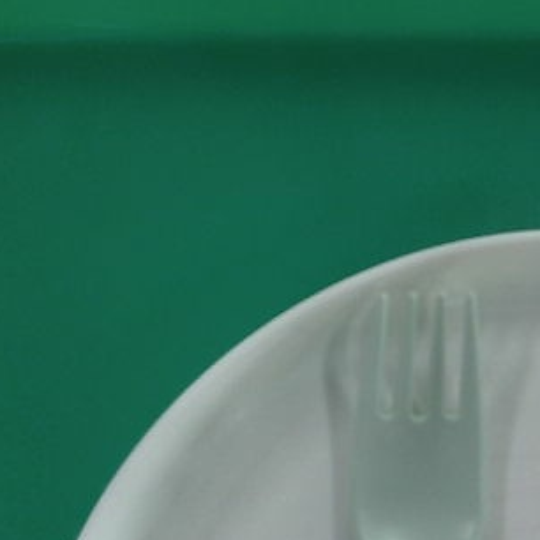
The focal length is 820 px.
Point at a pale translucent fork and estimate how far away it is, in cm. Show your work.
Position in the image: (417, 435)
Opposite edges: (352, 491), (482, 491)
Span in the image = 482 - 352 = 130 px
Actual span: about 2.4 cm
Distance = focal length * actual span / span in the image = 820 * 2.4 / 130 = 15.1 cm
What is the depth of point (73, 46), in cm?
16.0
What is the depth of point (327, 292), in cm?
14.2
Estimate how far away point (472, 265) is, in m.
0.145
